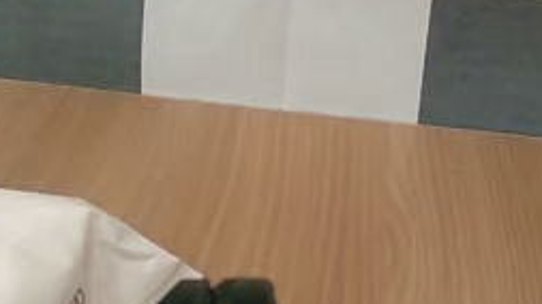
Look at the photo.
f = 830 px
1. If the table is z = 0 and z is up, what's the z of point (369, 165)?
0.0 cm
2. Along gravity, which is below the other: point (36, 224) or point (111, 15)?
Point (111, 15)
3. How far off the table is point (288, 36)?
3.9 cm
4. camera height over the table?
23.9 cm
